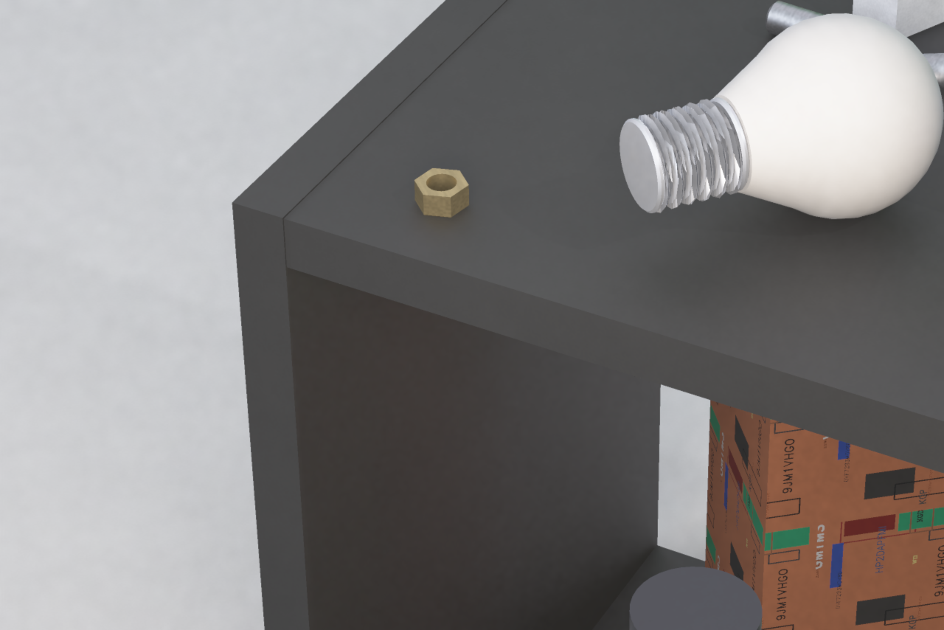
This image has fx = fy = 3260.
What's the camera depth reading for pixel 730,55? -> about 930 millimeters
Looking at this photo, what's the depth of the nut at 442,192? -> about 865 millimeters
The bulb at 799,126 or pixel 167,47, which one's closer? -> the bulb at 799,126
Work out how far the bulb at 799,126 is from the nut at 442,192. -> about 99 millimeters
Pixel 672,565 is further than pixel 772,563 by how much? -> about 182 millimeters
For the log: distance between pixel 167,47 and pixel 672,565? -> about 449 millimeters
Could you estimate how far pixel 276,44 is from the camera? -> about 1526 millimeters
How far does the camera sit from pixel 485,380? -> about 1021 millimeters
